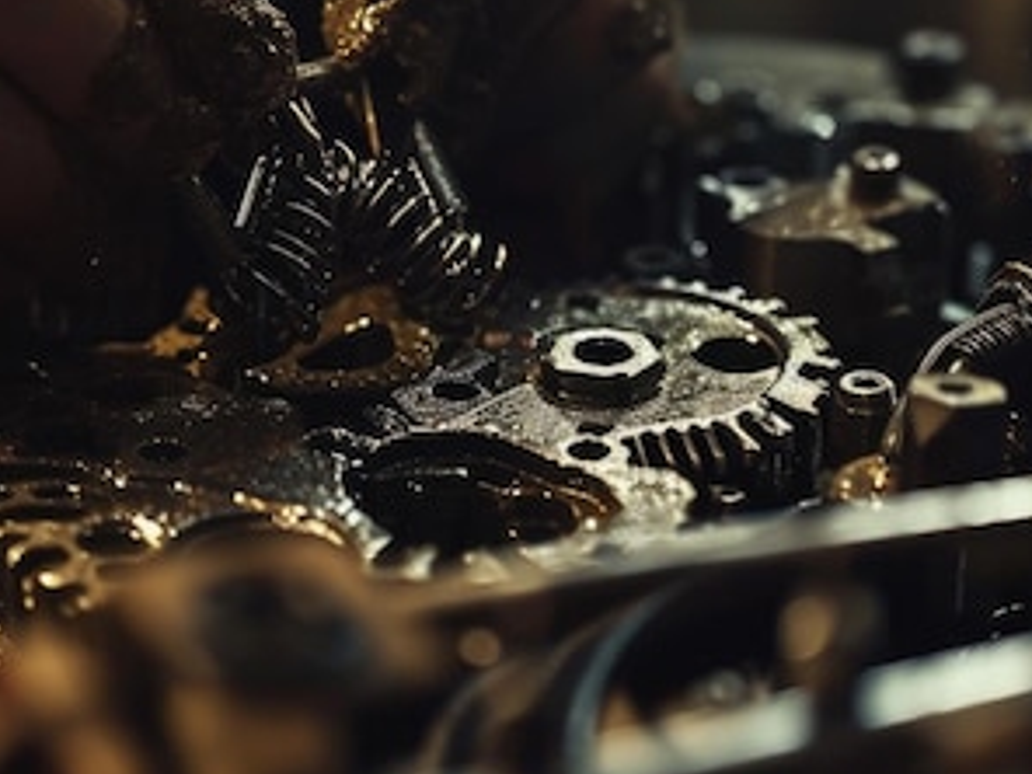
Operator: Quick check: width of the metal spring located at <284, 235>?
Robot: Best guess: 0.015 metres.
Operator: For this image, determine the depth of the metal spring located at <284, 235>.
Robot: The depth is 0.489 metres.
